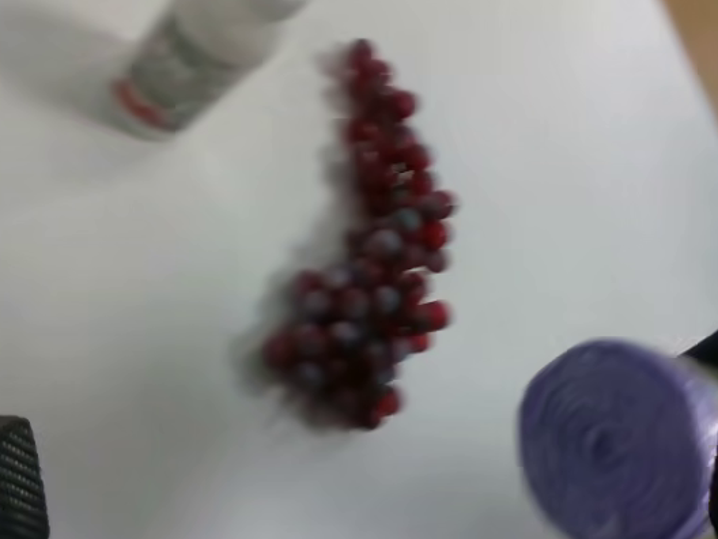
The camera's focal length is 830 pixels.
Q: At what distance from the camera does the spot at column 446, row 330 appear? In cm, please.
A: about 56.4 cm
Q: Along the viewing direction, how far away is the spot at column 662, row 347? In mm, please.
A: about 702 mm
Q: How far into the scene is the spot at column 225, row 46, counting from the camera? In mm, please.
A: about 383 mm
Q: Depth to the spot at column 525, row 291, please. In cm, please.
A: about 62.1 cm
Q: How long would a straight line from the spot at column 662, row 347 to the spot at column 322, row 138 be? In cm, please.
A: about 35.4 cm
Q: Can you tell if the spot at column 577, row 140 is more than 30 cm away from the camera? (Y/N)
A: Y
